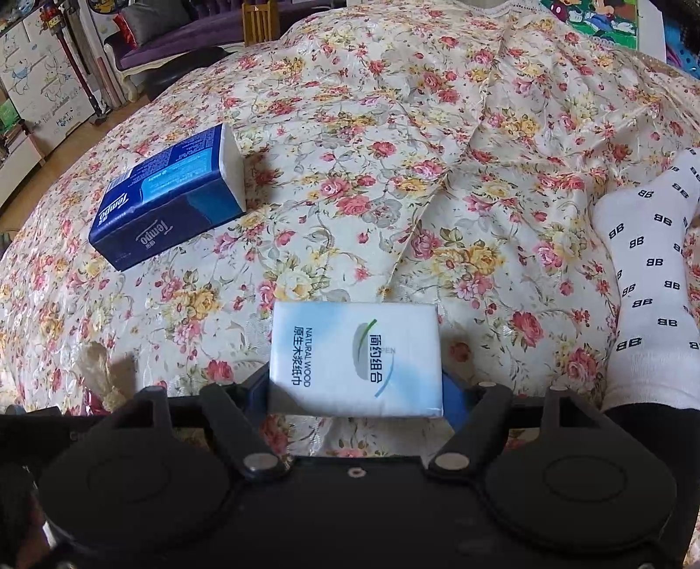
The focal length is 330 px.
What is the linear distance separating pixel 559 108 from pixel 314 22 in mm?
409

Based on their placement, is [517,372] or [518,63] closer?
[517,372]

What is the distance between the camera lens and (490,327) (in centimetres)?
19.6

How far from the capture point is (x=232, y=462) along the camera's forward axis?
0.055 m

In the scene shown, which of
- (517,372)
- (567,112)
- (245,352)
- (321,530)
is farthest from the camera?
(567,112)

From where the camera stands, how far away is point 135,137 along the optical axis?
0.419 metres

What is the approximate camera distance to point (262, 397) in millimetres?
109

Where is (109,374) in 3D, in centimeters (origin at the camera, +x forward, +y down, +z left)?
(18.7, 6.4, 18.8)

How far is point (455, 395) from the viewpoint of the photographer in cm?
10.2

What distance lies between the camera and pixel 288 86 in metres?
0.414

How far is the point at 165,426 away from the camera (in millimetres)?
63

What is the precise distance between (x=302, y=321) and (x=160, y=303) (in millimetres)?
183

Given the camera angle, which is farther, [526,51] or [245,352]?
[526,51]

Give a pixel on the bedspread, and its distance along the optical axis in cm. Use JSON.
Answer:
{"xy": [394, 175], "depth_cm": 27.1}

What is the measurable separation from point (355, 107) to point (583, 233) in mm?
286

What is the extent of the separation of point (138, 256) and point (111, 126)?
6.566ft

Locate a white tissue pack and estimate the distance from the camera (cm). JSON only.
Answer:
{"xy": [355, 359], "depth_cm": 11.5}

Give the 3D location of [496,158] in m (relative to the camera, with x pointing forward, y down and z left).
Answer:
(0.290, -0.132, -0.138)

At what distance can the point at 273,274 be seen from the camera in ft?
0.762
